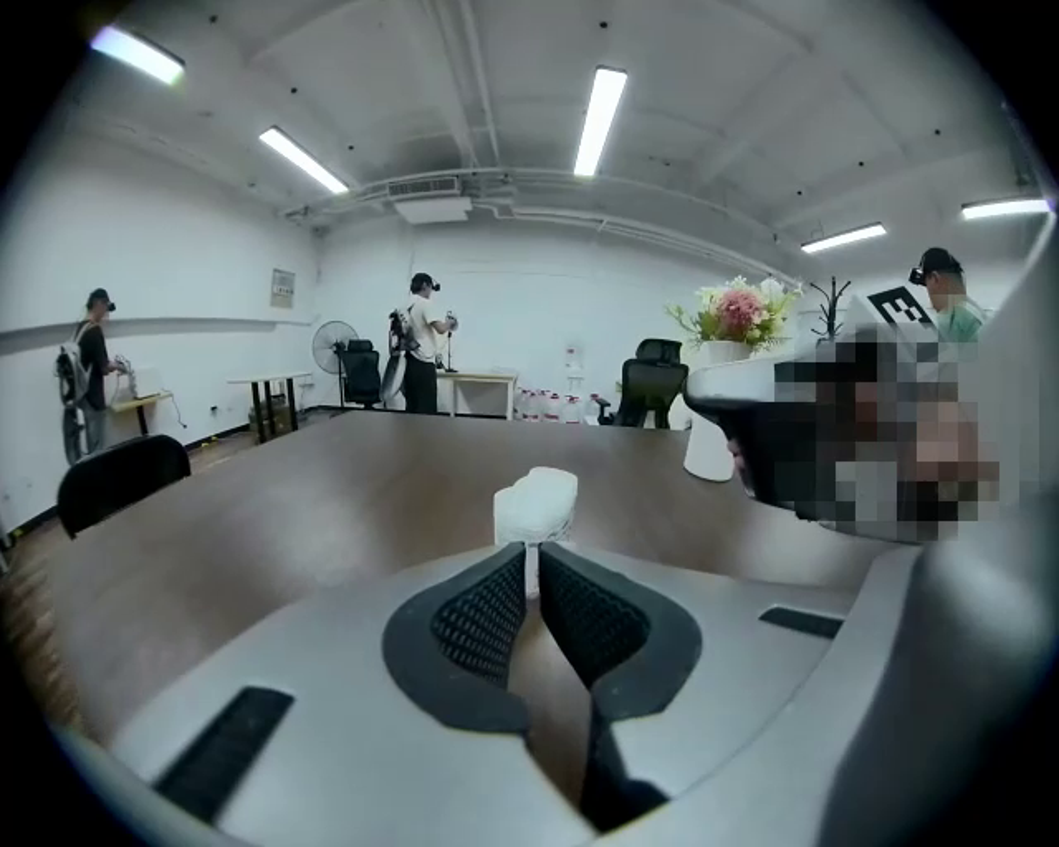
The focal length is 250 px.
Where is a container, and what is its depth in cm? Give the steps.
Position in the image: (538, 505)
Opposite edges: (493, 507), (575, 507)
Size in pixels = 575 - 493 = 82 px
True size ≈ 5.6 cm
Depth = focal length × true size / size in pixels = 250 × 5.6 / 82 = 17.1 cm
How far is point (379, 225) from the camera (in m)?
2.70
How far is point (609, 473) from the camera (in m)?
0.40
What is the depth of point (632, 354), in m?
3.09
